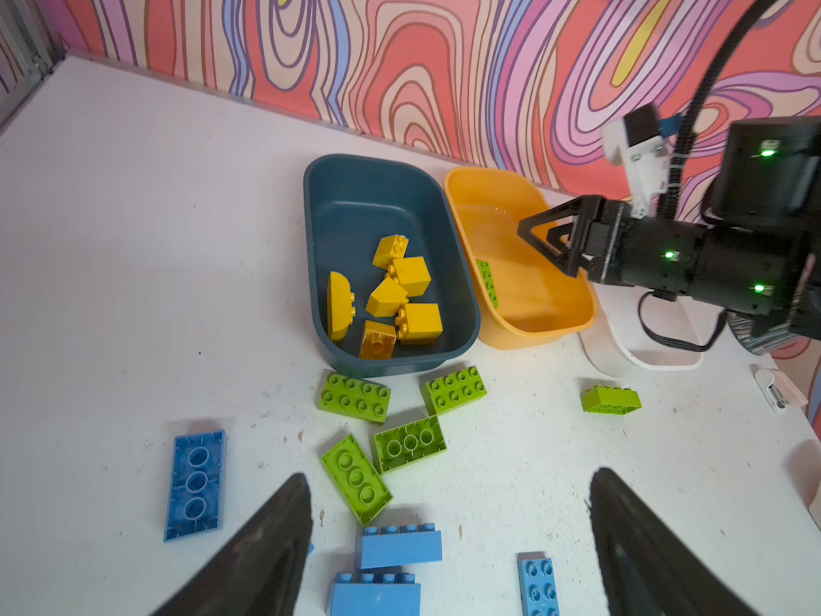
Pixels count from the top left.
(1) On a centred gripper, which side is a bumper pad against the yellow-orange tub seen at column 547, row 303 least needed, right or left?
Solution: left
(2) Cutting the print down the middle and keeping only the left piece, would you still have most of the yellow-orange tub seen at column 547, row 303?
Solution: no
